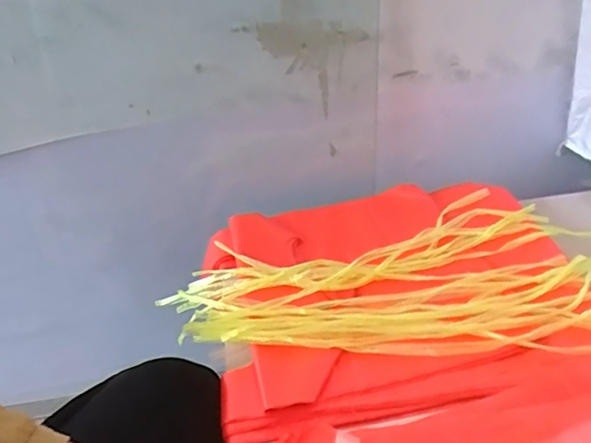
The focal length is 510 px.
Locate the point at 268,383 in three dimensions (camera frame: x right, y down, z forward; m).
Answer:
(-0.029, 0.177, 0.547)

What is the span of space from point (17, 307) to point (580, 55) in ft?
3.790

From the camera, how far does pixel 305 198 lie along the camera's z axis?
0.957 meters

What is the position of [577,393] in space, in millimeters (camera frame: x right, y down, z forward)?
(275, 168, 501)

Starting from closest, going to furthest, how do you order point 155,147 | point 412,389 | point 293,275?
1. point 412,389
2. point 293,275
3. point 155,147

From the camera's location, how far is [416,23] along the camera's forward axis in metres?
0.765

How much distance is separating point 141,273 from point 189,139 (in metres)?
0.373

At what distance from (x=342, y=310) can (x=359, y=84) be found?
14.41 inches

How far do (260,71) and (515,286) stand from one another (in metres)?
0.463

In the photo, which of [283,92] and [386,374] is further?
[283,92]

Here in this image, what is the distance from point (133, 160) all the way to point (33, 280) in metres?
0.385

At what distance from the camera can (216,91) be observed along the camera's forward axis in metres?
0.791

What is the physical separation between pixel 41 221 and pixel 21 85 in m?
0.245

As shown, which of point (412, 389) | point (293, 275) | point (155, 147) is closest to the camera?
point (412, 389)

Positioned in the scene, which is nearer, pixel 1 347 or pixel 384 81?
pixel 384 81

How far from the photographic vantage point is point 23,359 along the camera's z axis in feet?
3.656

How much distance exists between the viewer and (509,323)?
1.930ft

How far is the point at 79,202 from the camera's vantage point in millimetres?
900

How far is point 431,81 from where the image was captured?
835mm

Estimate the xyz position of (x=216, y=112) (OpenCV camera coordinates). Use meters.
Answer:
(-0.129, -0.176, 0.821)

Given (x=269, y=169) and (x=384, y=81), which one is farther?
(x=269, y=169)

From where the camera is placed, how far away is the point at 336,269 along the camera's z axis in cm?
64.3

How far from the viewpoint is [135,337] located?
1182mm
